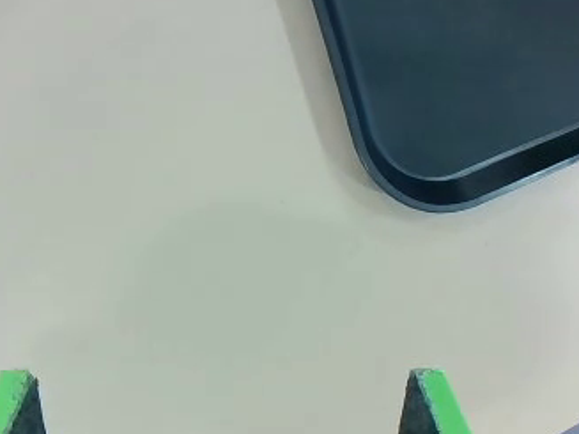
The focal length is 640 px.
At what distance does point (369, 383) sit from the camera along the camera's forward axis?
37.6cm

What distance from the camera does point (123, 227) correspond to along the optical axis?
303mm

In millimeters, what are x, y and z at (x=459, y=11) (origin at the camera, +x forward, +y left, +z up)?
(314, -89, 107)

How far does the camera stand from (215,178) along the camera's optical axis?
0.309 metres

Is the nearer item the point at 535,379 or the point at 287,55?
the point at 287,55

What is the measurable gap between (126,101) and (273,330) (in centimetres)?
14.6

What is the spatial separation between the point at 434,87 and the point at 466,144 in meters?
0.038

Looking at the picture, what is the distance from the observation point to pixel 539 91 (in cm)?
34.3

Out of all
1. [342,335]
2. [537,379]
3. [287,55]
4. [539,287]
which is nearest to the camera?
[287,55]

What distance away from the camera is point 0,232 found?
286mm

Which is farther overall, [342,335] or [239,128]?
[342,335]

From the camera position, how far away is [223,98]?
298 millimetres

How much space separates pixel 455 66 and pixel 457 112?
0.025 metres

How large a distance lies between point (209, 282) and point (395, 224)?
10.6 centimetres

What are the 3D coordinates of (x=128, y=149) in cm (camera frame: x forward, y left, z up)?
(29.2, 7.5, 3.2)

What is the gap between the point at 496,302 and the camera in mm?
385

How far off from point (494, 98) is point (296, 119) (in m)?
0.114

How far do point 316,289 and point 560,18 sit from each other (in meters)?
0.209

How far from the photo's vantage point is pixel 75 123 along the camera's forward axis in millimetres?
281

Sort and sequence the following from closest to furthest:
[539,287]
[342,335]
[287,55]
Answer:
[287,55] → [342,335] → [539,287]

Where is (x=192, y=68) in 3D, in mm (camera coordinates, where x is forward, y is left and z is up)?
(289, 44, 69)

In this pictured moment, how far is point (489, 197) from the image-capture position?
0.343 m

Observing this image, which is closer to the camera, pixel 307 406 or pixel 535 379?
pixel 307 406
